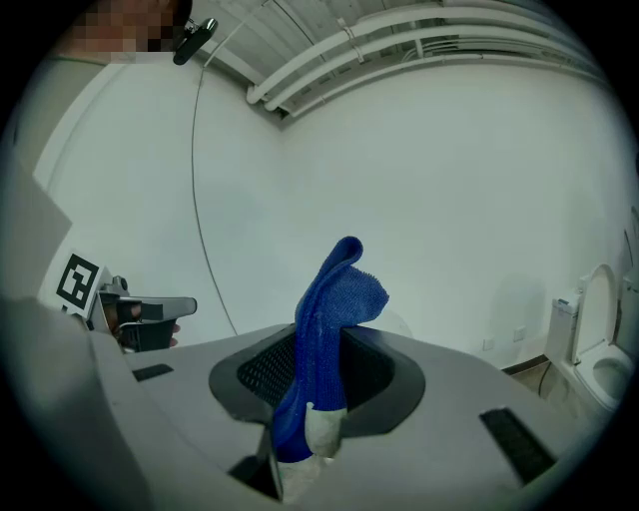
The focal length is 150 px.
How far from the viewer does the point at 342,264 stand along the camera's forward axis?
0.111 meters

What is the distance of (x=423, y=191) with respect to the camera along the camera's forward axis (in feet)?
2.554

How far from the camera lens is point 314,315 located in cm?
9.5

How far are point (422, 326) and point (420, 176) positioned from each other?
3.104 feet

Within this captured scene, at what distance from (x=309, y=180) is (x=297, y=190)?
130 millimetres

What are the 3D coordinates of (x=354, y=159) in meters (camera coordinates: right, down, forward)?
(0.245, -0.673, 0.968)

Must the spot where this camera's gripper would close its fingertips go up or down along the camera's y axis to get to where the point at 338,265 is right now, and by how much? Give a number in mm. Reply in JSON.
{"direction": "up", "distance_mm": 43}

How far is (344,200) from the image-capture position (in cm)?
101.2

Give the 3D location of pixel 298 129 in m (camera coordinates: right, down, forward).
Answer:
(-0.215, -1.176, 1.191)

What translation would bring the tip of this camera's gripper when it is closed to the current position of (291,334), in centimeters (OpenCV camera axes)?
(-1.2, -0.2, -2.0)

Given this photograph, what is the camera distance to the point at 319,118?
108.4 centimetres

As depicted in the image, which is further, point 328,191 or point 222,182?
point 328,191

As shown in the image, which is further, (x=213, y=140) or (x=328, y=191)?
(x=328, y=191)

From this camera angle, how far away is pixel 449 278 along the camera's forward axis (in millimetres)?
724

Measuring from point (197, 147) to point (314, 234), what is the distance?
36.39 inches

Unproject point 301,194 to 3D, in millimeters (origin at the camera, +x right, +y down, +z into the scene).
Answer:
(-159, -477, 1170)

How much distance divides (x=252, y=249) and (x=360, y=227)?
68.9cm

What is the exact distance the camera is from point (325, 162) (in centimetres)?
106.8

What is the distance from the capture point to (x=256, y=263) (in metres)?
0.816

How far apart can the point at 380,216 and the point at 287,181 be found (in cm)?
85.4

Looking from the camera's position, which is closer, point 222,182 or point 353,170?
point 222,182

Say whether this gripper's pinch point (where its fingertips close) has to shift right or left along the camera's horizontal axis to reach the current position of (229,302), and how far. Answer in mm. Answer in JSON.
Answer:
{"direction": "left", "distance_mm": 426}

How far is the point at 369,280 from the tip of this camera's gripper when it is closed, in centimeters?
5.5

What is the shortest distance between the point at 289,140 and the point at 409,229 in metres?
1.316

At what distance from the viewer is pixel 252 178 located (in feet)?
2.928
